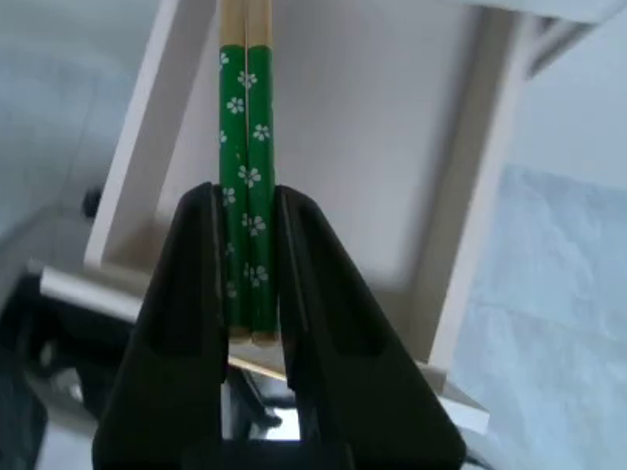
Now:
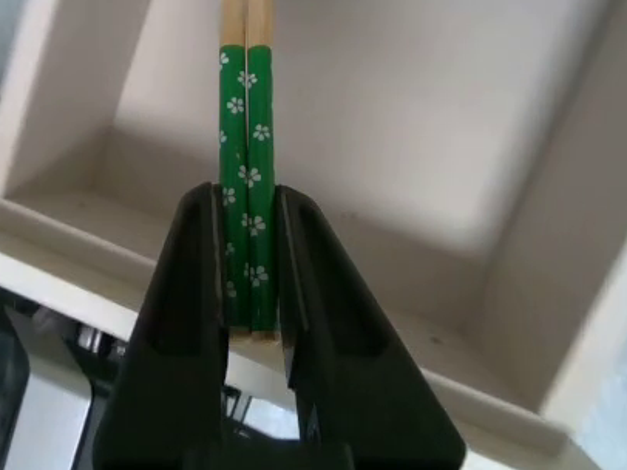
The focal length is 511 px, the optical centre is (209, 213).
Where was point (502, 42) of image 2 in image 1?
[402, 146]
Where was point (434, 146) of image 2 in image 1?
[370, 214]
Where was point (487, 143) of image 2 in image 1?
[404, 209]
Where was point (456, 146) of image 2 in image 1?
[384, 213]
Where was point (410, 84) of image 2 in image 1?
[348, 176]
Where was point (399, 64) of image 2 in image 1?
[340, 164]
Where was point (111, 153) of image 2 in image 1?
[154, 237]
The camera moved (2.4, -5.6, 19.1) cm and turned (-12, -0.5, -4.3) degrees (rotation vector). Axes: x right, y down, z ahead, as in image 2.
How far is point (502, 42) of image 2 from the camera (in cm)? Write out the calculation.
Match in image 1: (402, 146)
Lens distortion: small
Corrected for the turn = (402, 146) rotated by (12, 0.5, 4.3) degrees = (426, 48)
Disparity in x = 426 - 502 = -76 px
Pixels from centre = 426 - 209 = 217 px
Depth = (focal length * move right - pixels from centre * move ahead) / disparity = (511 * 2.4 - 217 * 19.1) / (-76) = (1226.4 - 4144.7) / (-76) = -2918.3 / (-76) = 38.4 cm
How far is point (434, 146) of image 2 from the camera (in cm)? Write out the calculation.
Match in image 1: (370, 214)
Lens distortion: small
Corrected for the turn = (370, 214) rotated by (12, 0.5, 4.3) degrees = (382, 118)
Disparity in x = 382 - 434 = -52 px
Pixels from centre = 382 - 209 = 173 px
Depth = (focal length * move right - pixels from centre * move ahead) / disparity = (511 * 2.4 - 173 * 19.1) / (-52) = (1226.4 - 3304.3) / (-52) = -2077.9 / (-52) = 40.0 cm
